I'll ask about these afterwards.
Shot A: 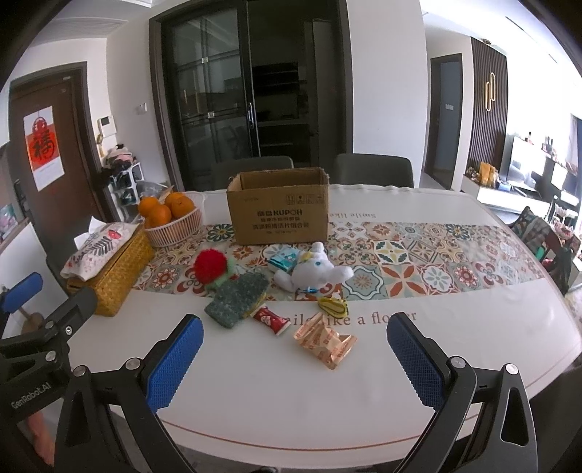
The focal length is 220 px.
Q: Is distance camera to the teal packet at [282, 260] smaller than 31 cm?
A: nope
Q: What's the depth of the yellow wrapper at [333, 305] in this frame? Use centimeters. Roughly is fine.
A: ~40 cm
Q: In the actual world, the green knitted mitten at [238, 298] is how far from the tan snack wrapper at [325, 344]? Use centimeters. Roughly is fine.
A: ~18 cm
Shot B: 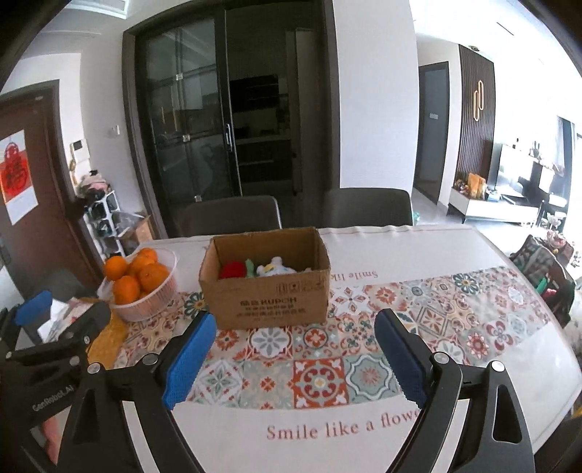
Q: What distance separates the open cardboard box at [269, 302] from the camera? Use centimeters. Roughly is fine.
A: ~41 cm
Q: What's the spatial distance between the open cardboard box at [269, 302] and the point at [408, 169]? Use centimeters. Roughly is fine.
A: ~157 cm
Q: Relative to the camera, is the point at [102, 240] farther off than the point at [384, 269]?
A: yep
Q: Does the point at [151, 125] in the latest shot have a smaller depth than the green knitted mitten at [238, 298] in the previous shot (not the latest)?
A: nope
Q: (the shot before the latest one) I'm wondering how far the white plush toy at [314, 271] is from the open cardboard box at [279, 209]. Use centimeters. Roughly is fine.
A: ~18 cm
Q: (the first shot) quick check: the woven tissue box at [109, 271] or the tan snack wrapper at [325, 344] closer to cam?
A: the tan snack wrapper
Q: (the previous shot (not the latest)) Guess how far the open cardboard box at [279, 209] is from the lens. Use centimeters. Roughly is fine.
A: ~51 cm
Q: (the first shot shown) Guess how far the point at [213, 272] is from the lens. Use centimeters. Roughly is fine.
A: ~44 cm
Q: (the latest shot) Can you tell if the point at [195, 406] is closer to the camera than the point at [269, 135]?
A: yep
